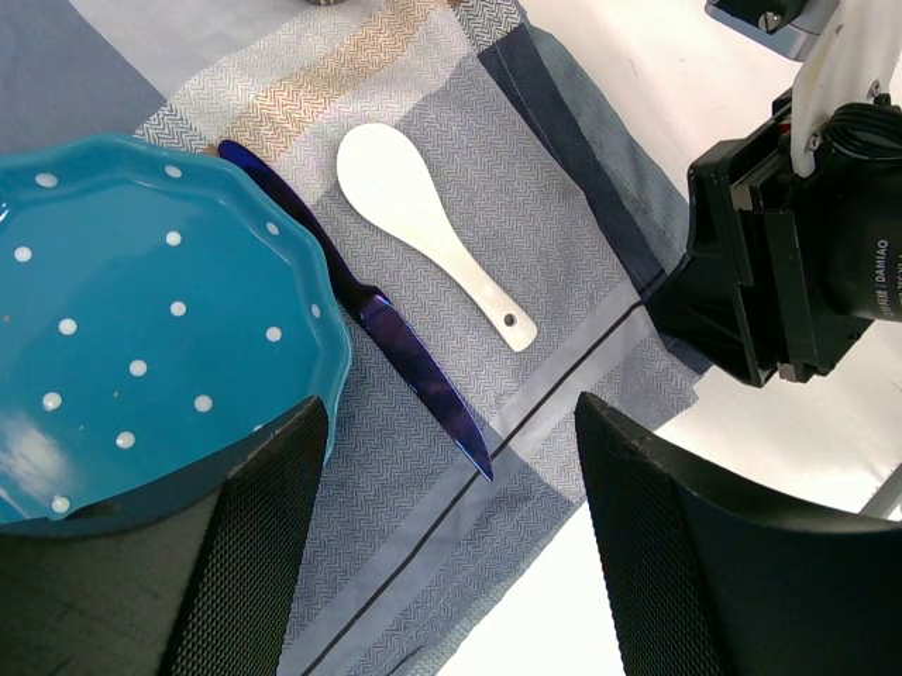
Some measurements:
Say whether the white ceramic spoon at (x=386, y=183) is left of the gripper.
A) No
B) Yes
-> B) Yes
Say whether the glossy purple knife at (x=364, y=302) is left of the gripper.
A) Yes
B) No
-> A) Yes
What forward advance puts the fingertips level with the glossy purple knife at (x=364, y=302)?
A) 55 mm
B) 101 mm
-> B) 101 mm
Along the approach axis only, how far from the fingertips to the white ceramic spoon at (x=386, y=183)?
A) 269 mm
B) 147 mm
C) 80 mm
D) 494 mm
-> B) 147 mm
